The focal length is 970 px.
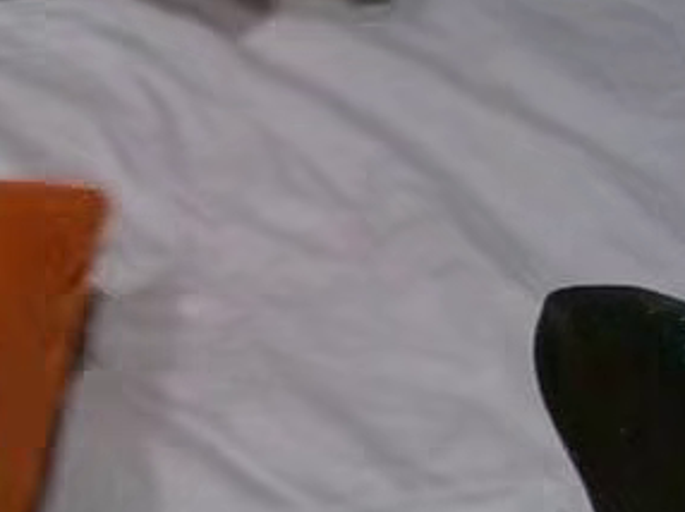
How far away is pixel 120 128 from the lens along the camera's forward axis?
2.520 feet

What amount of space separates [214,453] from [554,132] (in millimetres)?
383

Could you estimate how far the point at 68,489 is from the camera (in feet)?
1.48

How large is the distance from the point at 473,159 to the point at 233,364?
0.26 metres

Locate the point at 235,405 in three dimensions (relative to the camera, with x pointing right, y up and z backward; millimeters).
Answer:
(-57, -79, -508)

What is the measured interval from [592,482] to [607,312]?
0.02 meters

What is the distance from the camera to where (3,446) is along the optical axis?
0.37 m

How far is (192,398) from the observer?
511 millimetres

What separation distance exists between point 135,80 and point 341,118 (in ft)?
0.64

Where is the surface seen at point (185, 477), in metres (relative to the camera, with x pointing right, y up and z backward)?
(-0.076, -0.107, -0.462)

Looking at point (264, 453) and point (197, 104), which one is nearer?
point (264, 453)

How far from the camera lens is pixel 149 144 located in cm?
74.9

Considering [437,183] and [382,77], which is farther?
[382,77]

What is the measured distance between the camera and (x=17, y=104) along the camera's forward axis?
0.79 meters

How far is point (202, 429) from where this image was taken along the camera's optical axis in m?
0.49

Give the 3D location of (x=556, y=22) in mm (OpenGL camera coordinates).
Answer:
(184, 204, -886)

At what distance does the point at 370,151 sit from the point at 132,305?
0.747 ft

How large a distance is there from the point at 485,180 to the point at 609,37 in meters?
0.26

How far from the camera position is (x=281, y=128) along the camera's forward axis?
0.76 metres

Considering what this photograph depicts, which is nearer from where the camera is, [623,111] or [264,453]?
[264,453]

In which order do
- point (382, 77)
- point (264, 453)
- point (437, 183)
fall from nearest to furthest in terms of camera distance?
point (264, 453) < point (437, 183) < point (382, 77)

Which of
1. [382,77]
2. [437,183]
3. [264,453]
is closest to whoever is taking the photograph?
[264,453]

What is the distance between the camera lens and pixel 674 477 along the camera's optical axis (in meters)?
0.08
